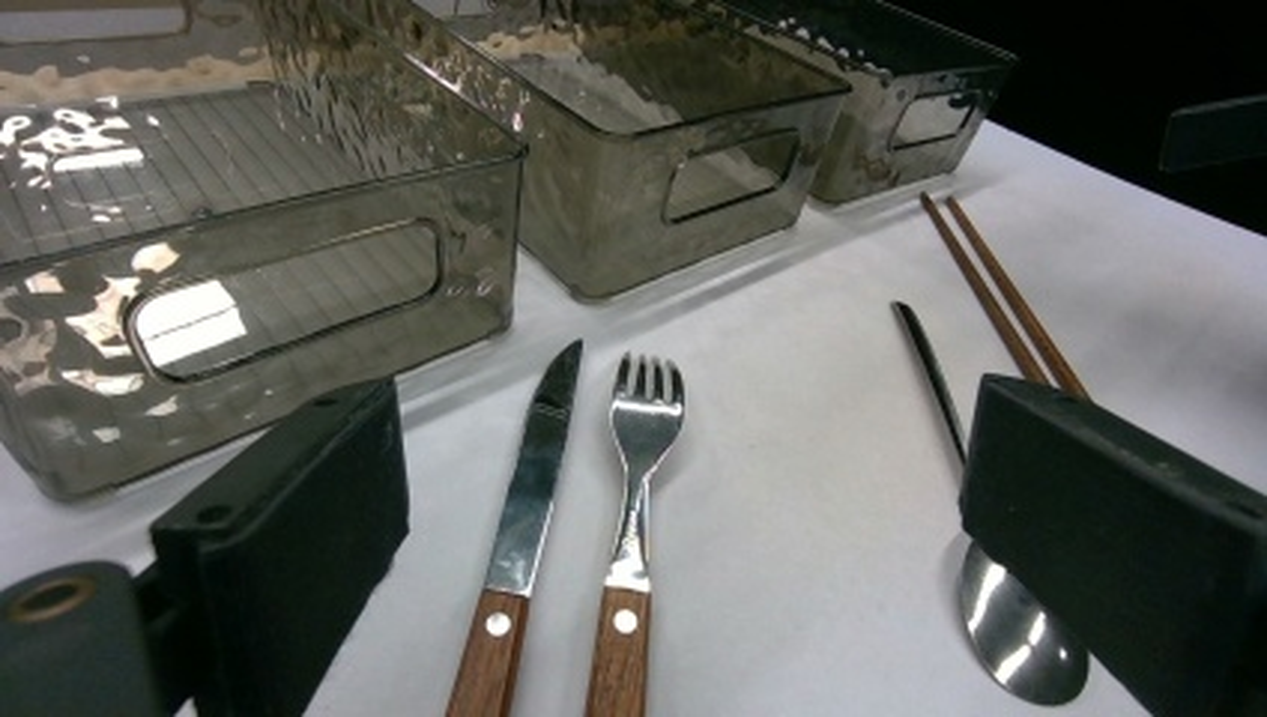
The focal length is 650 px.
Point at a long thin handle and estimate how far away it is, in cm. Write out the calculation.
Position in the image: (485, 640)
Edge pixels: (465, 651), (514, 663)
Size in pixels = √((514 - 465)² + (663 - 651)²) = 50 px
True size ≈ 1.3 cm
Depth = focal length · true size / size in pixels = 650 · 1.3 / 50 = 16.9 cm
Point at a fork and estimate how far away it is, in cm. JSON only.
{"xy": [649, 395], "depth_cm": 22.9}
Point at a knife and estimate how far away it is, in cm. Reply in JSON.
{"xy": [476, 679], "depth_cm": 15.5}
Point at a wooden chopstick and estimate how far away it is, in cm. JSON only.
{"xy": [966, 267], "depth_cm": 35.1}
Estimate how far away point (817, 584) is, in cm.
19.8
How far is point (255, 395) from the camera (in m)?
0.193
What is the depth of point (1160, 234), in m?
0.430
